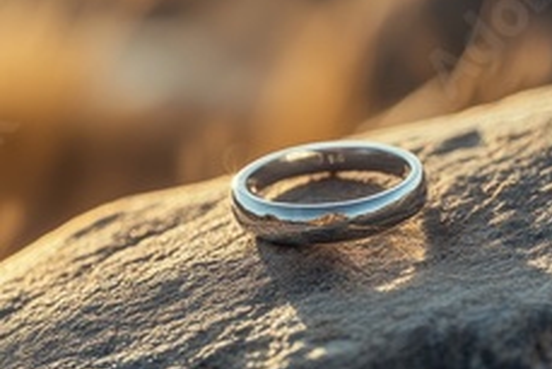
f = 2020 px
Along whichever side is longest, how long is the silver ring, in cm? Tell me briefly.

A ruler laid along the silver ring would read about 2.1 centimetres.

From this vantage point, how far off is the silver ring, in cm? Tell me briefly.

Along the camera's viewing axis, the silver ring is 21.9 centimetres out.

